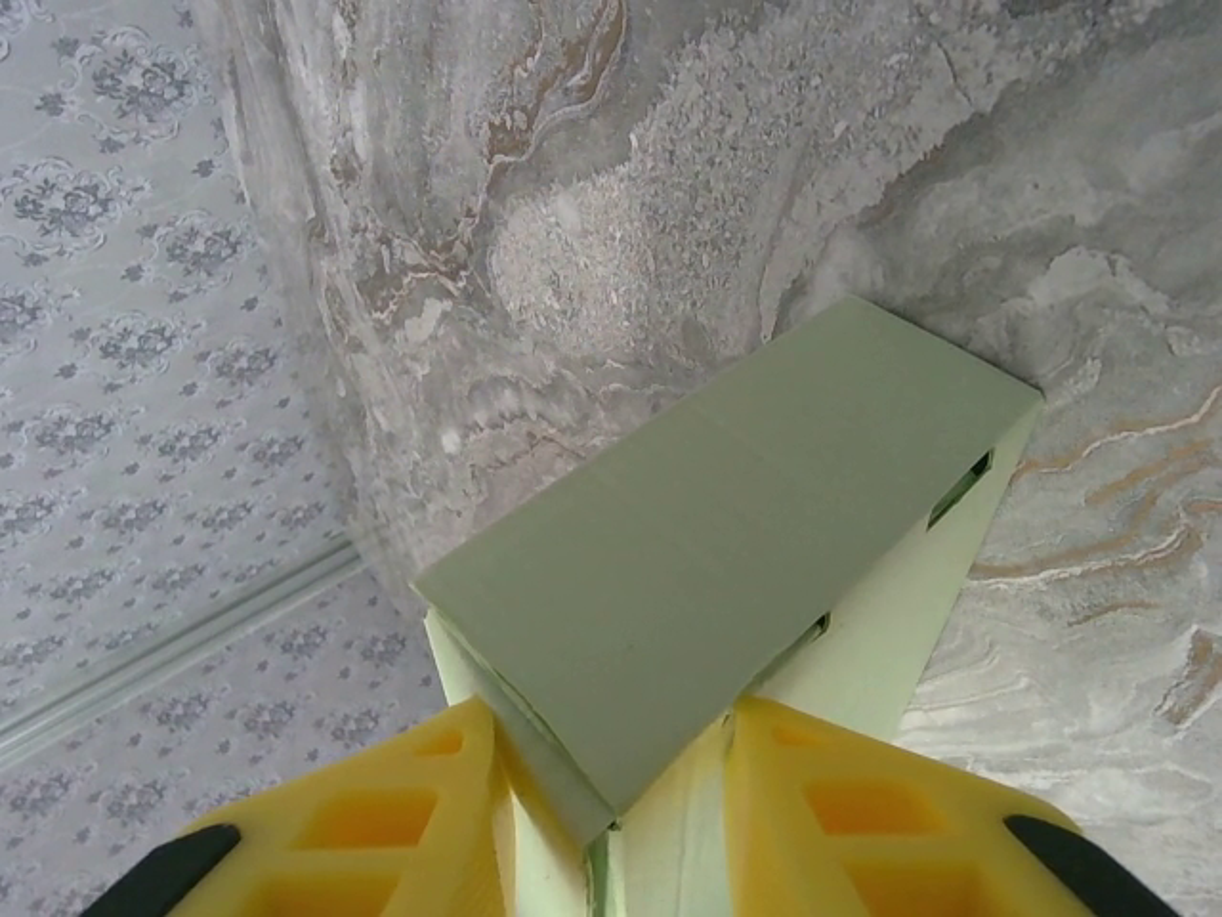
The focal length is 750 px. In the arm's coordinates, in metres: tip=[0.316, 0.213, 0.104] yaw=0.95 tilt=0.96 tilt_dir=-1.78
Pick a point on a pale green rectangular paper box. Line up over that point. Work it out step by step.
Pale green rectangular paper box: pixel (726, 554)
Spot straight below the gripper: (956, 485)
Offset right in the picture ≈ -0.007 m
Offset up in the picture ≈ 0.012 m (measured parallel to the ground, though from here the point appears below the landing spot)
Picture right, in the arm's axes = (cos(yaw), sin(yaw)) = (cos(0.95), sin(0.95)) = (0.582, 0.813)
Picture up, in the arm's axes = (-sin(yaw), cos(yaw)) = (-0.813, 0.582)
Move = offset right · picture right + offset up · picture up = -0.007 · (0.582, 0.813) + 0.012 · (-0.813, 0.582) = (-0.014, 0.001) m
New position = tip + move = (0.316, 0.213) + (-0.014, 0.001) = (0.302, 0.214) m
Length of the move = √((-0.014)² + 0.001²) = 0.014 m
Lined up before moving (within 0.02 m)? 0.014 < 0.02, so yes
